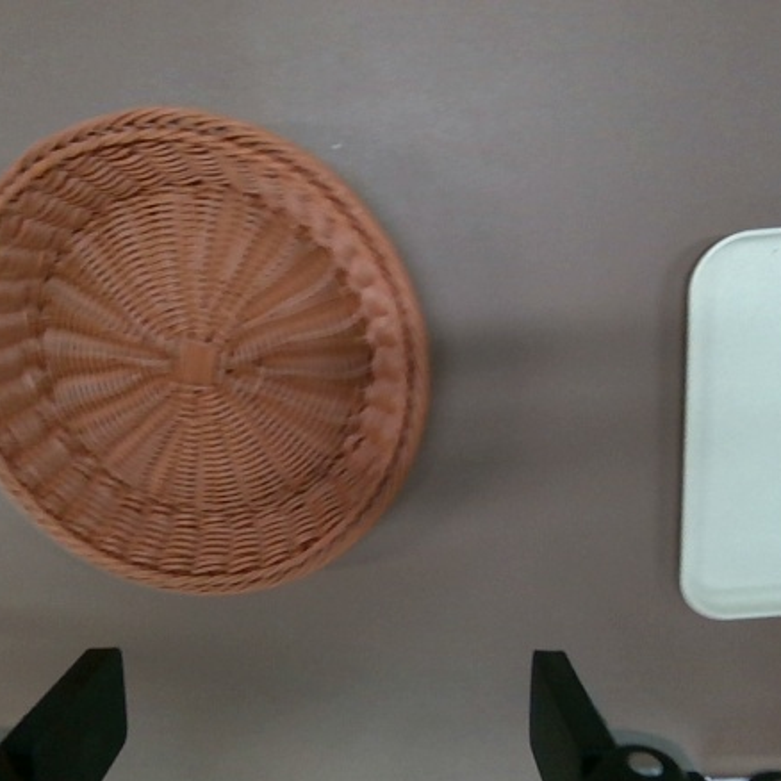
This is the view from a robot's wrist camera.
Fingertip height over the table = 312 millimeters.
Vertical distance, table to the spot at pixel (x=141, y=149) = 49 millimeters.
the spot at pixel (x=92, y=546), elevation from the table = 52 millimeters.
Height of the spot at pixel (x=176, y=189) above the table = 15 millimeters.
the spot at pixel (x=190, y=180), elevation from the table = 18 millimeters.
